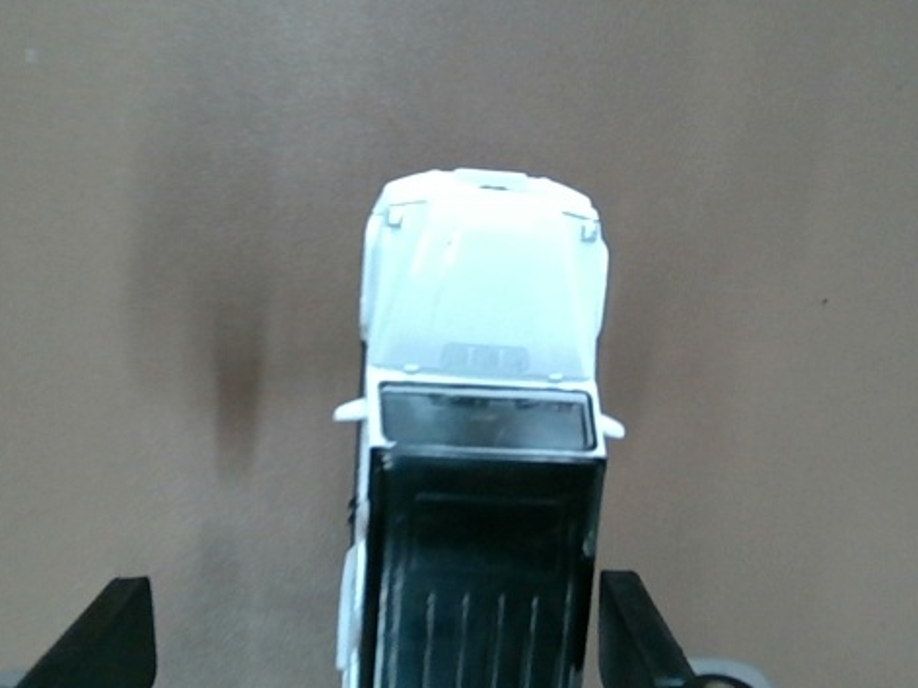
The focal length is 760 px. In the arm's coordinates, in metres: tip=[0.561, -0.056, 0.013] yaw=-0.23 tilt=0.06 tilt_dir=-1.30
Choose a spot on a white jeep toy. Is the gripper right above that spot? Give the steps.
White jeep toy: pixel (481, 416)
Spot straight below the gripper: (380, 590)
Offset right in the picture ~ 0.020 m
Offset up in the picture ~ 0.045 m
Picture right, in the arm's axes = (cos(yaw), sin(yaw)) = (cos(-0.23), sin(-0.23)) = (0.974, -0.228)
Picture up, in the arm's axes = (-sin(yaw), cos(yaw)) = (0.228, 0.974)
Move = offset right * picture right + offset up * picture up = 0.020 * (0.974, -0.228) + 0.045 * (0.228, 0.974) = (0.030, 0.039) m
New position = tip + move = (0.561, -0.056) + (0.030, 0.039) = (0.591, -0.017) m
Length of the move = sqrt(0.030**2 + 0.039**2) = 0.049 m
Lined up (within 0.02 m)? 0.049 >= 0.02, so no
